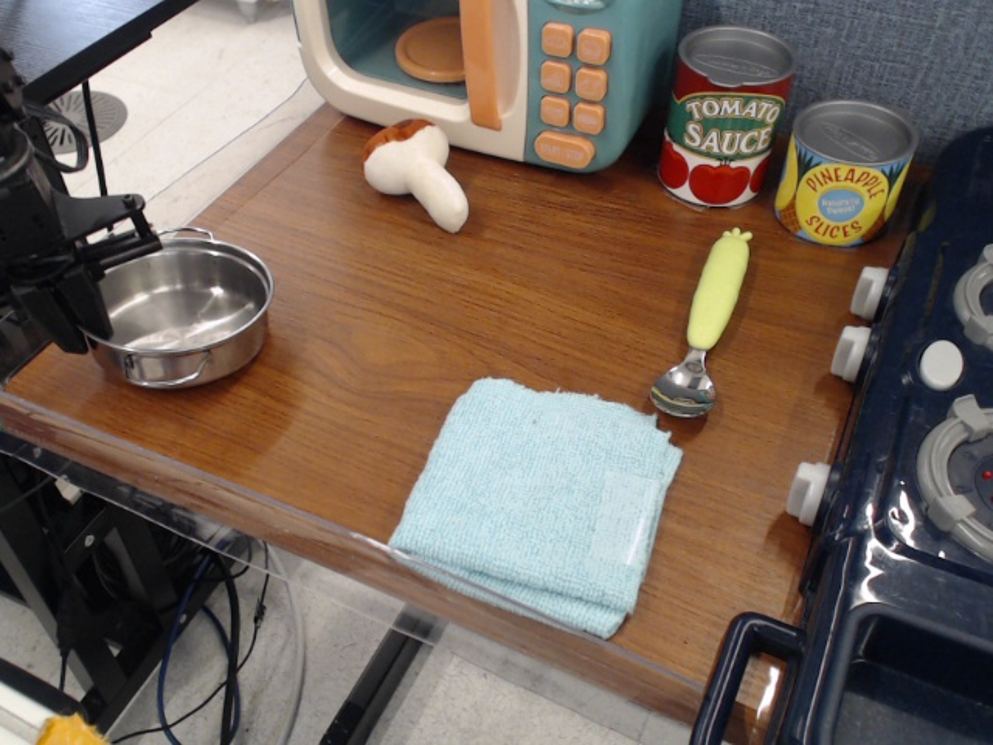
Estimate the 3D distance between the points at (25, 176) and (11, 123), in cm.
2.4
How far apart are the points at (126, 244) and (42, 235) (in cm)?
3.9
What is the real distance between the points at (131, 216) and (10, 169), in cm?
6.3
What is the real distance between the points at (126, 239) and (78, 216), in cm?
2.4
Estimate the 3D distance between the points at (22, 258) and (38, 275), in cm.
1.9
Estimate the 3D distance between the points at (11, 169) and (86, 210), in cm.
5.2
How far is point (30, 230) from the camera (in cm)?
41.0
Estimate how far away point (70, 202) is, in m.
0.437
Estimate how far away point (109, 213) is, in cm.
43.0
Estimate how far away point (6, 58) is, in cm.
38.8
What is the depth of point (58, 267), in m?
0.435
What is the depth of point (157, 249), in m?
0.452
